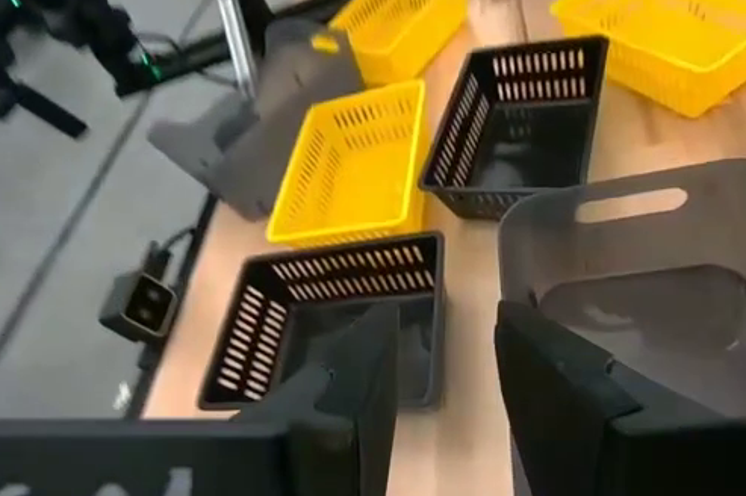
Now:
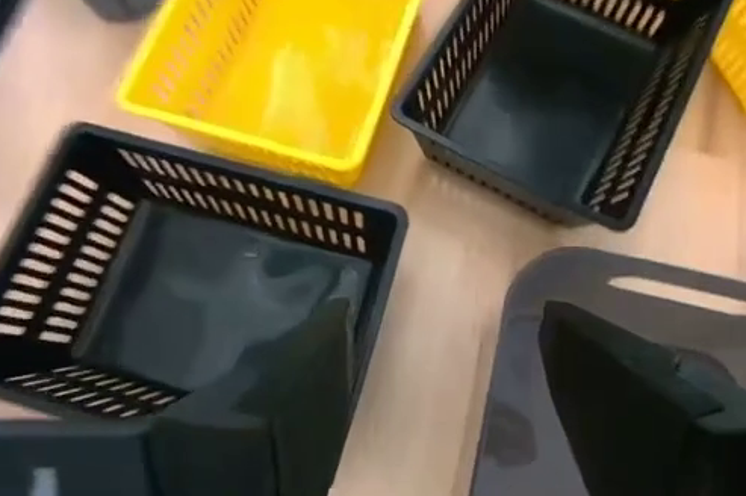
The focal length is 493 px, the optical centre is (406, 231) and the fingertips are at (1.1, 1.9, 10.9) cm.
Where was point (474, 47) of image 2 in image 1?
[467, 144]
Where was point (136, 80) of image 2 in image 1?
[276, 224]
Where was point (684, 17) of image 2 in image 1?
[591, 74]
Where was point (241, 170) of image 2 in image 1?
[341, 247]
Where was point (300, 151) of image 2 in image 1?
[373, 223]
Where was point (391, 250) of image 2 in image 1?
[437, 265]
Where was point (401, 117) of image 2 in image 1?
[424, 186]
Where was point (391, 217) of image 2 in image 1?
[433, 239]
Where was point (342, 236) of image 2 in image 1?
[415, 276]
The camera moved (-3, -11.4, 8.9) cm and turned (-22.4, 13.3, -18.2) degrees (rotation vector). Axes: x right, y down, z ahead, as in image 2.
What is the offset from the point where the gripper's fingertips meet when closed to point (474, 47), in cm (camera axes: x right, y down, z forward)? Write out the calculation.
In image 1: (467, 144)
Lens distortion: small
Corrected for the turn = (467, 144) rotated by (22.4, -13.3, 18.2) degrees = (415, -68)
Parallax in y = -68 - 47 = -115 px
Pixels from centre = -68 - 231 = -299 px
Depth = (focal length * move down - pixels from centre * move ahead) / parallax = (493 * (-11.4) - (-299) * 8.9) / (-115) = (-5620.2 - (-2661.1)) / (-115) = -2959.1 / (-115) = 25.7 cm
Right of the camera = (x - centre x) * depth / focal length = (474 - 406) * 25.7 / 493 = 3.5 cm
Down from the camera = (y - centre y) * depth / focal length = (47 - 231) * 25.7 / 493 = -9.6 cm
From the fingertips = (right, down, depth) - fingertips = (3.5, -9.6, 25.7) - (1.1, 1.9, 10.9) = (2.4, -11.5, 14.8) cm
Between the fingers? no
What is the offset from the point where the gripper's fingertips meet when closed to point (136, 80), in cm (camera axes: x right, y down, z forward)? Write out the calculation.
In image 1: (276, 224)
Lens distortion: small
Corrected for the turn = (276, 224) rotated by (22.4, -13.3, 18.2) degrees = (166, -62)
Parallax in y = -62 - 80 = -142 px
Pixels from centre = -62 - 231 = -293 px
Depth = (focal length * move down - pixels from centre * move ahead) / parallax = (493 * (-11.4) - (-293) * 8.9) / (-142) = (-5620.2 - (-2607.7)) / (-142) = -3012.5 / (-142) = 21.2 cm
Right of the camera = (x - centre x) * depth / focal length = (136 - 406) * 21.2 / 493 = -11.6 cm
Down from the camera = (y - centre y) * depth / focal length = (80 - 231) * 21.2 / 493 = -6.5 cm
From the fingertips = (right, down, depth) - fingertips = (-11.6, -6.5, 21.2) - (1.1, 1.9, 10.9) = (-12.7, -8.4, 10.3) cm
Between the fingers? no
